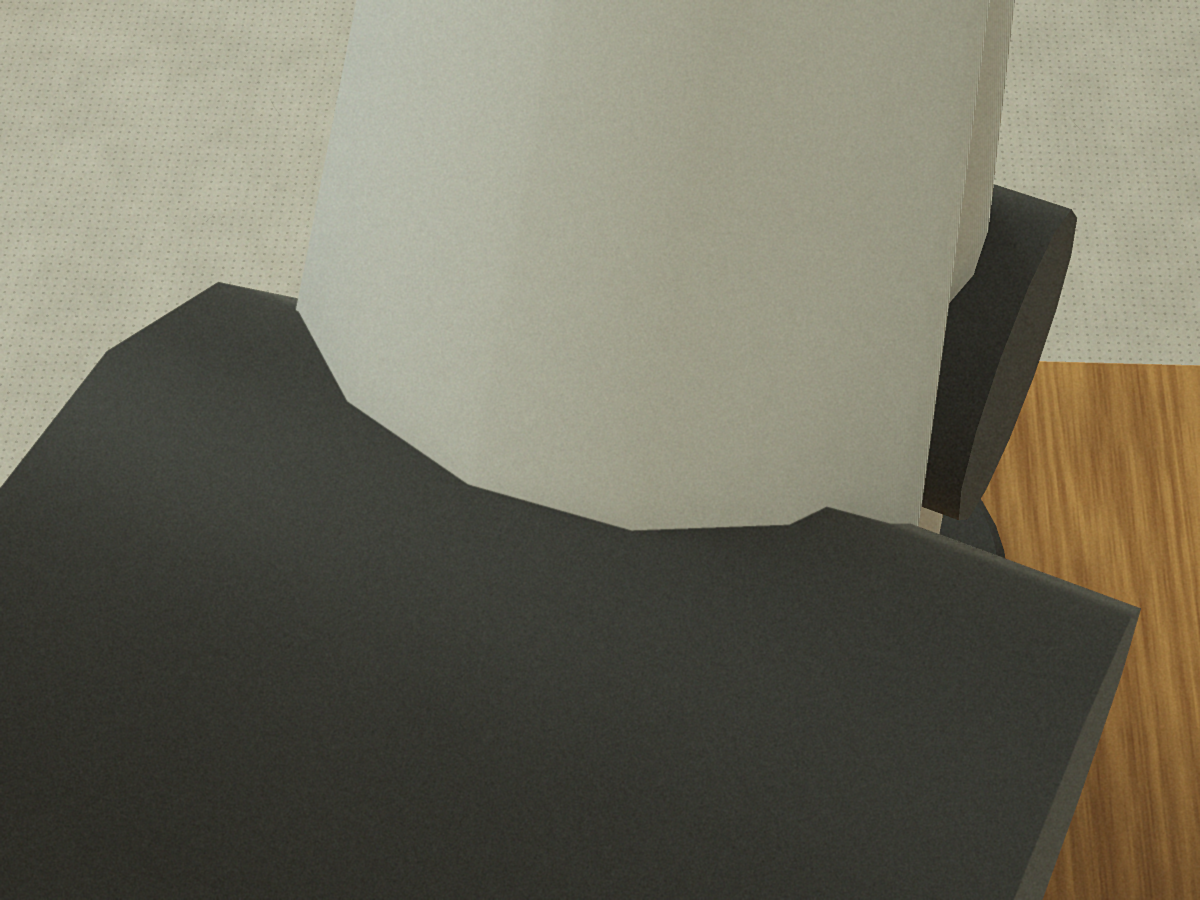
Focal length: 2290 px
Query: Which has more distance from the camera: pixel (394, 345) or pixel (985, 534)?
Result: pixel (985, 534)
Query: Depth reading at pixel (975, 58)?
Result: 28.9 centimeters
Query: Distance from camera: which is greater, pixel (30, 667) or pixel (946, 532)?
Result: pixel (946, 532)
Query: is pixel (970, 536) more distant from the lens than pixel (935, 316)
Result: yep
